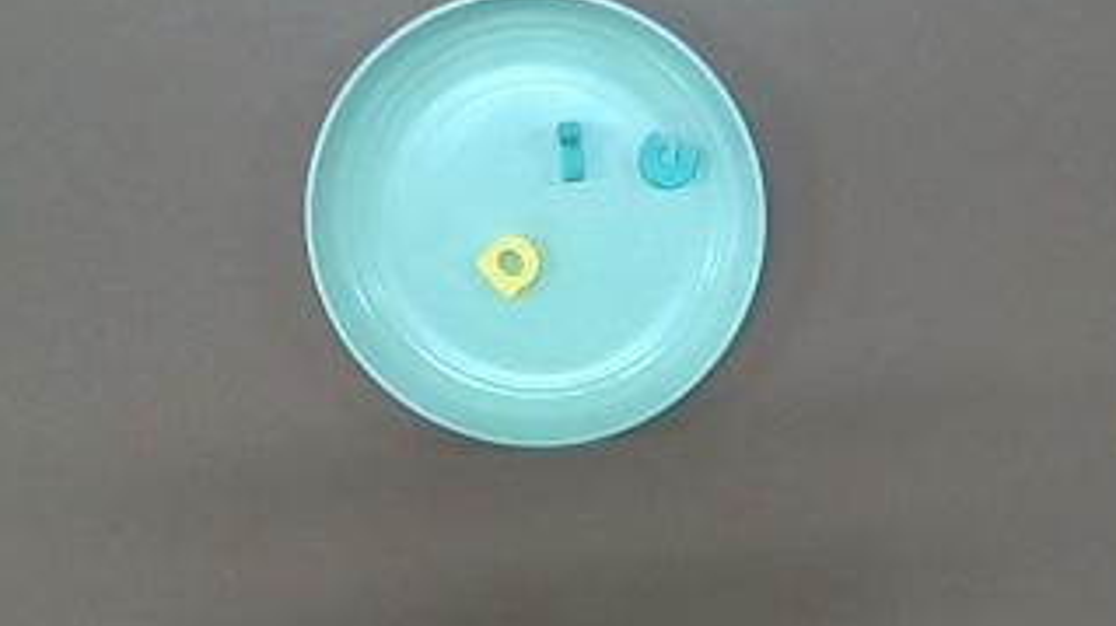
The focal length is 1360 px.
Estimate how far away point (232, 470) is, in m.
0.636
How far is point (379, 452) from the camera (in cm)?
63.5
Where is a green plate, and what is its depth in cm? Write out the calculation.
Position in the image: (530, 306)
Edge pixels: (309, 216), (764, 216)
Span in the image = 764 − 309 = 455 px
Physical span ≈ 19.6 cm
Distance = focal length × physical span ÷ span in the image = 1360 × 19.6 ÷ 455 = 58.6 cm
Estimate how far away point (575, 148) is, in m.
0.593
